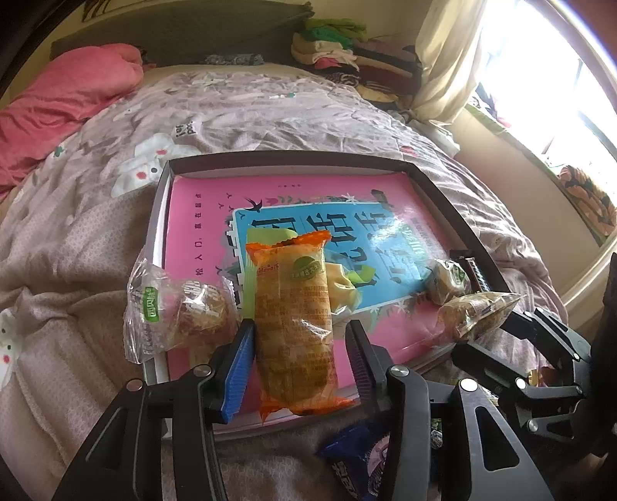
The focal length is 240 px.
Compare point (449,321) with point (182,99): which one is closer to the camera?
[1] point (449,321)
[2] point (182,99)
[1] point (449,321)
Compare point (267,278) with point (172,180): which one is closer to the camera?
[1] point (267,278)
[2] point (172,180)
[1] point (267,278)
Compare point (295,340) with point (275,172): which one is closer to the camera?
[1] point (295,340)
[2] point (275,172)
[1] point (295,340)
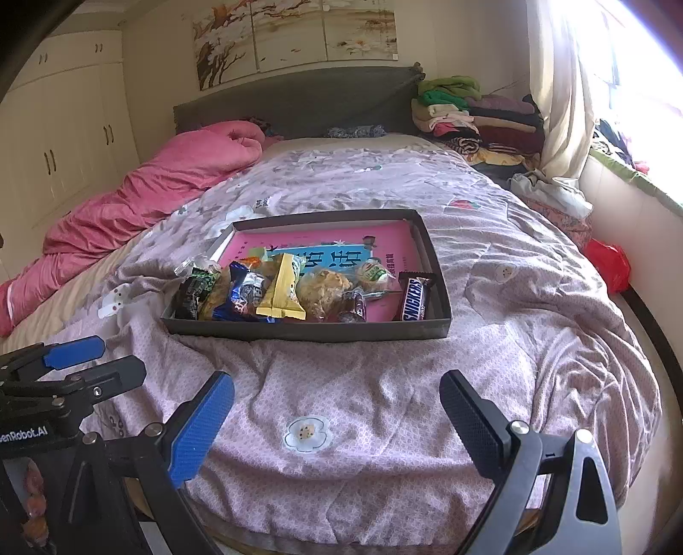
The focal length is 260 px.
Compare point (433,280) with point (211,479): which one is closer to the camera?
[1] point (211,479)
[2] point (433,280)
[1] point (211,479)
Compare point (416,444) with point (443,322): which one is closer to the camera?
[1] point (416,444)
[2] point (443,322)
[1] point (416,444)
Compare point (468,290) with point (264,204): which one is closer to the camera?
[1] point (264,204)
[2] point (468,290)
[2] point (468,290)
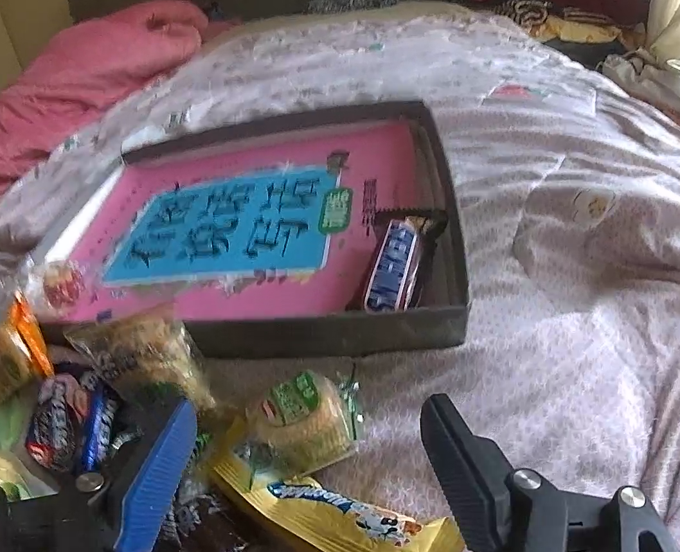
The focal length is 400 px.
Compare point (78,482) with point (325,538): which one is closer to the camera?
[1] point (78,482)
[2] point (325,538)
[1] point (78,482)
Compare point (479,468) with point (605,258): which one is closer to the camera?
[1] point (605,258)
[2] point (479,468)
[2] point (479,468)
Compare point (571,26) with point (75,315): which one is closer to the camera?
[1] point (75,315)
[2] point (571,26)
[1] point (75,315)
